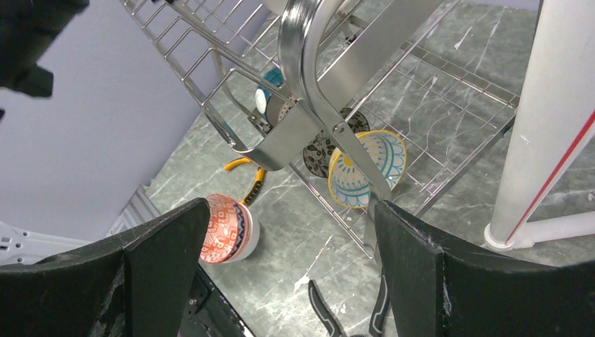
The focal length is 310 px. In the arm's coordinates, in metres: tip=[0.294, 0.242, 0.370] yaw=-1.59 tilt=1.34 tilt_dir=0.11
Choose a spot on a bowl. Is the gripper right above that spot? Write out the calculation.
Bowl: pixel (383, 143)
Going straight down, the gripper lands at: (418, 273)
Gap right in the picture: about -0.007 m
Gap up in the picture: about 0.169 m
Picture right, in the arm's axes = (cos(yaw), sin(yaw)) = (cos(-1.59), sin(-1.59)) = (-0.019, -1.000)
Picture up, in the arm's axes = (-sin(yaw), cos(yaw)) = (1.000, -0.019)
Move = gap right * picture right + gap up * picture up = -0.007 * (-0.019, -1.000) + 0.169 * (1.000, -0.019) = (0.169, 0.004) m
New position = tip + move = (0.294, 0.242) + (0.169, 0.004) = (0.463, 0.246) m
Length of the move = sqrt(0.169^2 + 0.004^2) = 0.169 m
Lined up (within 0.02 m)? 0.169 >= 0.02, so no
